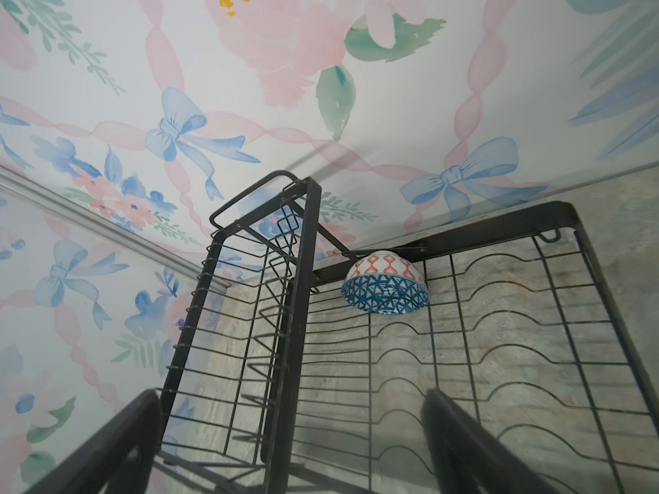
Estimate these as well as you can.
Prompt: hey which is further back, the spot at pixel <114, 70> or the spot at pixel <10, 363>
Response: The spot at pixel <10, 363>.

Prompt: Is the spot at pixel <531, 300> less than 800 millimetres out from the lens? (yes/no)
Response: Yes.

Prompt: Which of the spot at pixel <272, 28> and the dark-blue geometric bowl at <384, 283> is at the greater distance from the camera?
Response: The dark-blue geometric bowl at <384, 283> is more distant.

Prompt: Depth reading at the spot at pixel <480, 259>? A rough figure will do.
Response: The camera is 390 millimetres from the spot at pixel <480, 259>.

